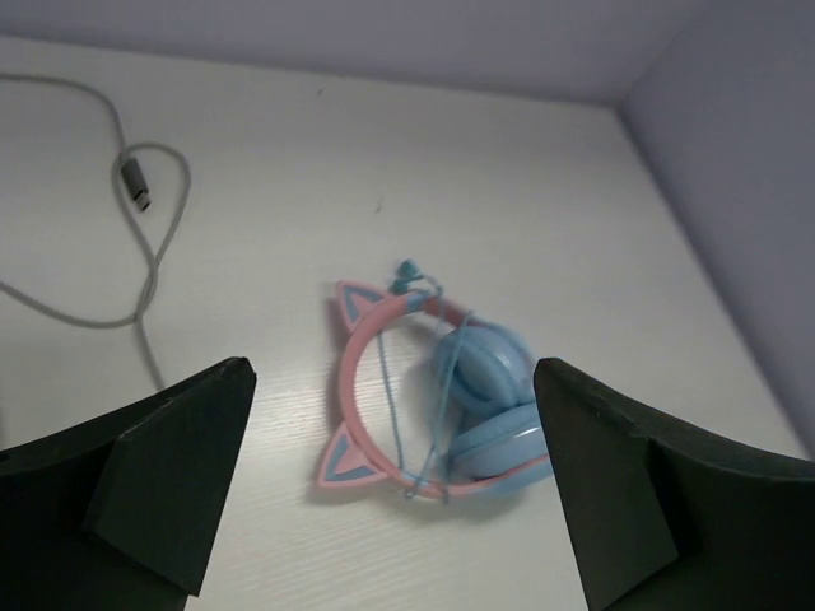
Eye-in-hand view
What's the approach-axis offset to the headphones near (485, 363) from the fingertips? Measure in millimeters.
roughly 131mm
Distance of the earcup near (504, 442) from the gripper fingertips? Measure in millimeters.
roughly 239mm
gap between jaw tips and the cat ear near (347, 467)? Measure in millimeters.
roughly 240mm
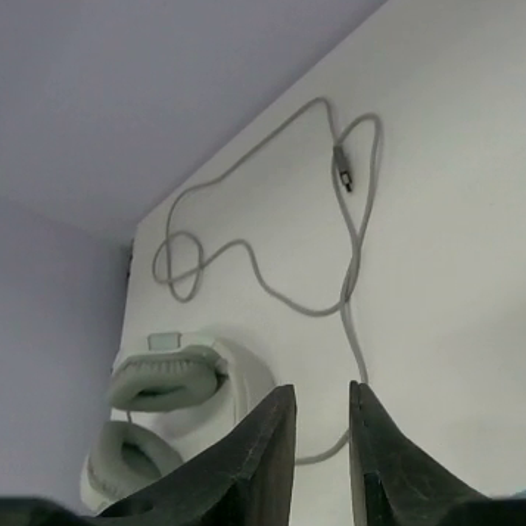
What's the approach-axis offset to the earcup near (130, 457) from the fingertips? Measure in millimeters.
roughly 166mm
